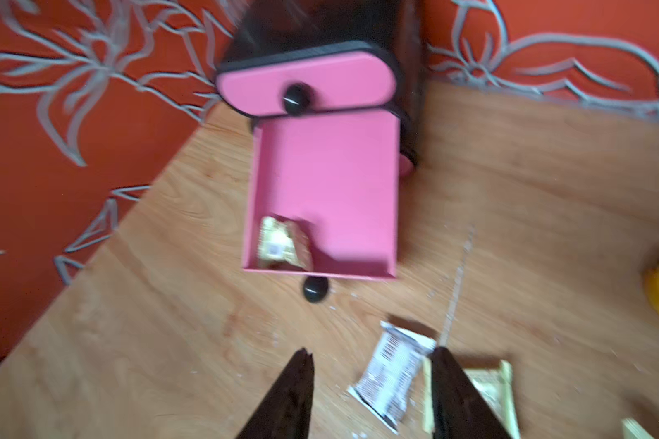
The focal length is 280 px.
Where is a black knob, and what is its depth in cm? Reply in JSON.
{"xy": [297, 94], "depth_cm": 25.2}
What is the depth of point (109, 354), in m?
0.374
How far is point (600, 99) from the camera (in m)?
0.347
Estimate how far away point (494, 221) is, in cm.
31.5
